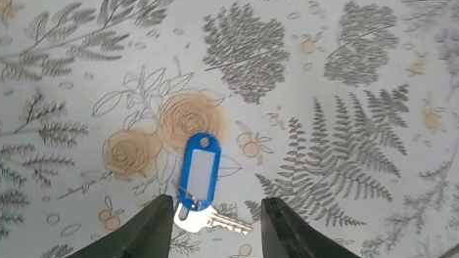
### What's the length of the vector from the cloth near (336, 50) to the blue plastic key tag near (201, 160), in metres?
0.124 m.

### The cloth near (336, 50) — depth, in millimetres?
266 mm.

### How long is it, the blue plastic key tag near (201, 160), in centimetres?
4.9 cm.

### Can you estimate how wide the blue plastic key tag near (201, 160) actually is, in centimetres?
2.3 cm.

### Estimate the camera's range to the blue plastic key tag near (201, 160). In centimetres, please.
23.7 cm.

